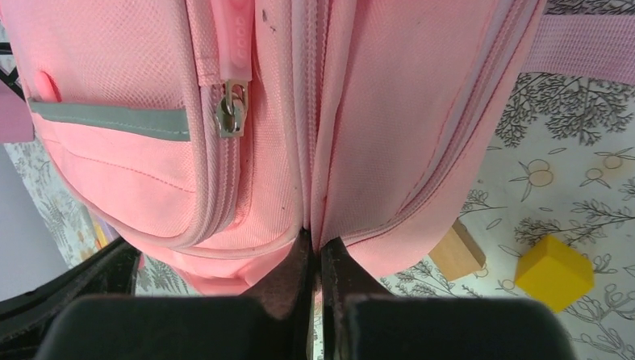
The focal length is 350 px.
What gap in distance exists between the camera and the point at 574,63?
16.0 cm

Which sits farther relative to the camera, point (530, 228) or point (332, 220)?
point (530, 228)

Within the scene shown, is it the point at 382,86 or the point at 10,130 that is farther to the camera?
the point at 10,130

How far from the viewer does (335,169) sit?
0.357ft

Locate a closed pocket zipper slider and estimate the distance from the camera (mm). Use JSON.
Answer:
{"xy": [232, 110], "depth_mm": 107}

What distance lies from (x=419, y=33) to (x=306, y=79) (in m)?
0.034

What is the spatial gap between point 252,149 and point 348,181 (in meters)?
0.035

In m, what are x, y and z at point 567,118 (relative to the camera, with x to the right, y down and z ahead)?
(0.122, -0.030, 0.168)

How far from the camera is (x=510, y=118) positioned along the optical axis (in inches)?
7.18

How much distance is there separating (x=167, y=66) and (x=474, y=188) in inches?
6.84

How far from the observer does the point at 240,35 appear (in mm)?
100

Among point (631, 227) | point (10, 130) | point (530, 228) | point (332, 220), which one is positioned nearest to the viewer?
point (332, 220)

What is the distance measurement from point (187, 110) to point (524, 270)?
7.20 inches

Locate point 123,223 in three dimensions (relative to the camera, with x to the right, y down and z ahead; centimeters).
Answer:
(-9.3, 2.1, 16.8)

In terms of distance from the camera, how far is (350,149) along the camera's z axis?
0.352 feet

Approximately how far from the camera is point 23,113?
54.2 centimetres

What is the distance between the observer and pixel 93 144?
156 mm

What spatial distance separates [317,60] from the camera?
0.298 feet
